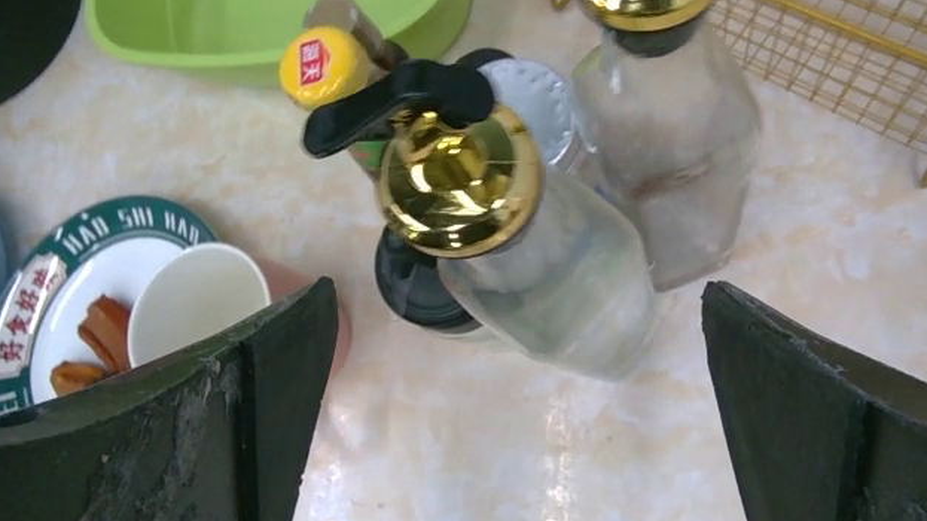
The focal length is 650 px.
Operator: Which direction, right or left, takes the gripper farther from the gold-capped bottle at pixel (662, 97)?
Robot: left
Operator: Which horizontal direction in the frame leads the food plate at pixel (98, 259) to the gold-capped bottle?
Robot: right
Operator: If you start at the gold-capped bottle and move toward the food plate at pixel (98, 259) in the picture, do you go down or up?
Robot: down
Operator: If the food plate at pixel (98, 259) were pushed to the gold-capped bottle, would it move closer to the viewer or farther from the viewer?
Robot: closer
